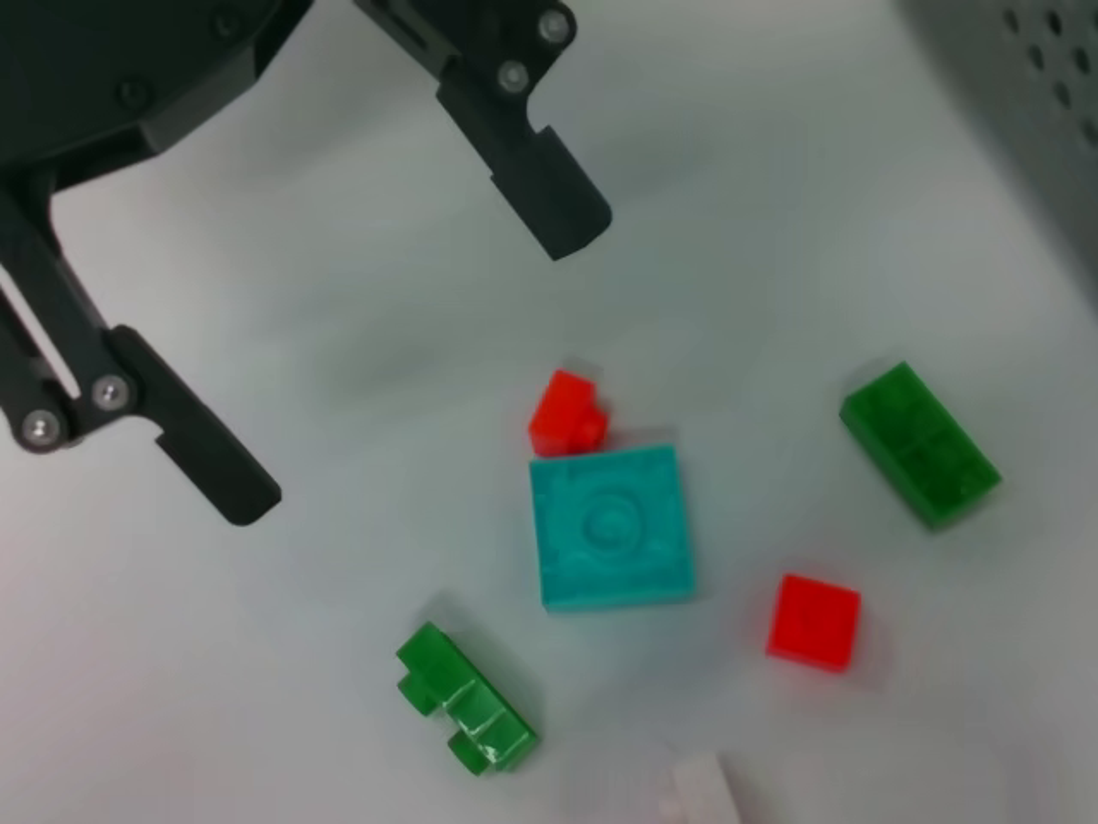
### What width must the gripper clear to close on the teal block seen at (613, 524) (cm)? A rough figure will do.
I'd estimate 3 centimetres.

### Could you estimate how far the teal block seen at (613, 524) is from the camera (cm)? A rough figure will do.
Around 22 centimetres.

